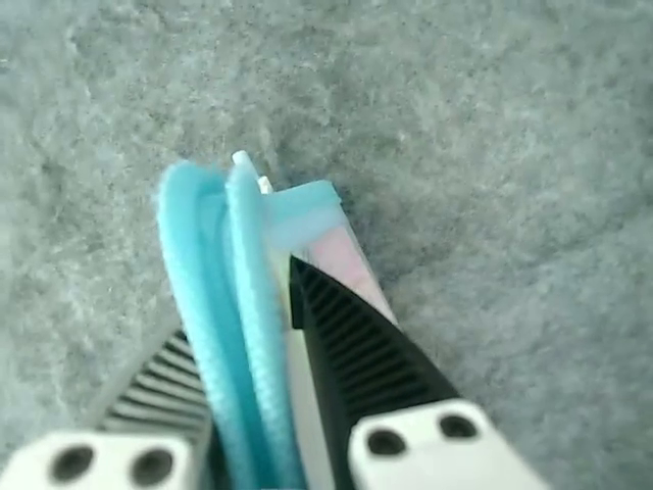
**How far back from the lens is the surface at (458, 285)?**
173 mm

**Depth to the surface at (521, 327), please.**
175 mm

**Report the point-to-point distance between the surface at (198, 89) and the surface at (458, 285).**
120 mm

**What's the depth of the surface at (198, 89) in this frame?**
168 mm

**How far does the surface at (350, 361) lie from the point of view of this shot?**
97 mm

**Depth reading at the surface at (642, 202)?**
173 mm

